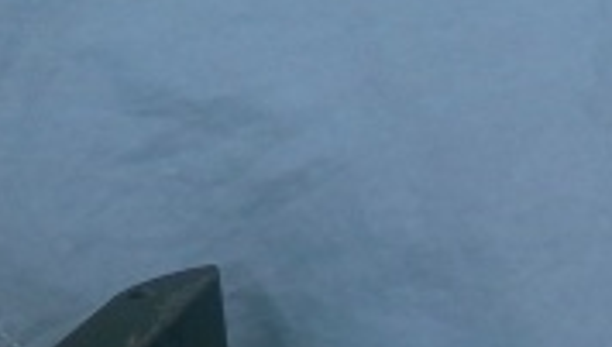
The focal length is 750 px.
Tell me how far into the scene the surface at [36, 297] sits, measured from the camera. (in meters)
0.115
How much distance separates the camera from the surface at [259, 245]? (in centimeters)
12.0
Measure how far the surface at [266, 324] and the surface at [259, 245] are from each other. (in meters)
0.013
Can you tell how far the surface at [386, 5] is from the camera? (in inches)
5.8
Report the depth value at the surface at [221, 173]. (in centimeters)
12.7
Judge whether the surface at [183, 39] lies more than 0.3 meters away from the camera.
no
